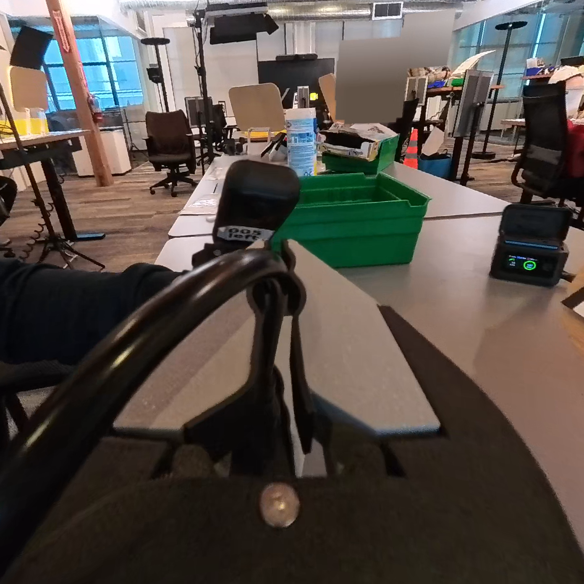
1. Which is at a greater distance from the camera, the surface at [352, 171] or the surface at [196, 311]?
the surface at [352, 171]
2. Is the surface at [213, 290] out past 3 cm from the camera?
yep
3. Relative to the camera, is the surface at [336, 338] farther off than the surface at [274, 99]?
nope
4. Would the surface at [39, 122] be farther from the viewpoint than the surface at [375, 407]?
yep
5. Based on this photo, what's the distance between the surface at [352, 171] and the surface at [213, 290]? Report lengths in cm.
114.2 cm
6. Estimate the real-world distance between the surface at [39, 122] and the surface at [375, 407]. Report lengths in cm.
275.1 cm
